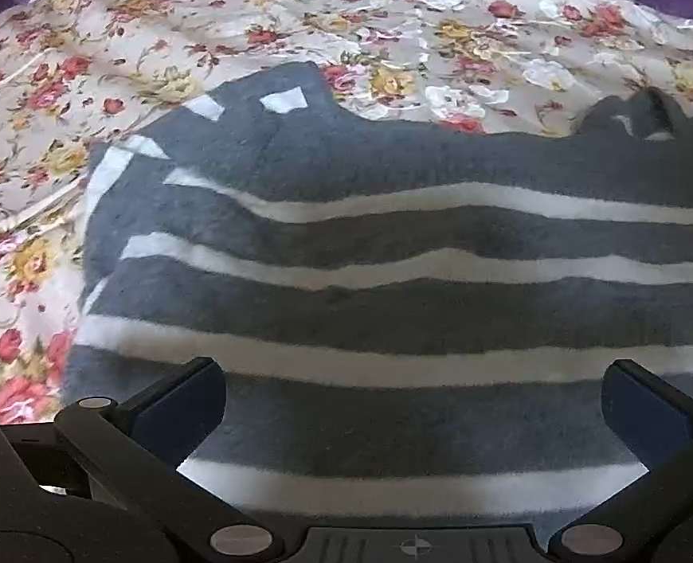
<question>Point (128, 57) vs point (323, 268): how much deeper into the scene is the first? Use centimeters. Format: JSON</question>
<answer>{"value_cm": 14.4}</answer>
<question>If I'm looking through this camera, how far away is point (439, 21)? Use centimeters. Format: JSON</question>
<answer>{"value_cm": 36.7}</answer>
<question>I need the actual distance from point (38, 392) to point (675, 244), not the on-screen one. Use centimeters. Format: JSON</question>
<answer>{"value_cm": 25.3}</answer>
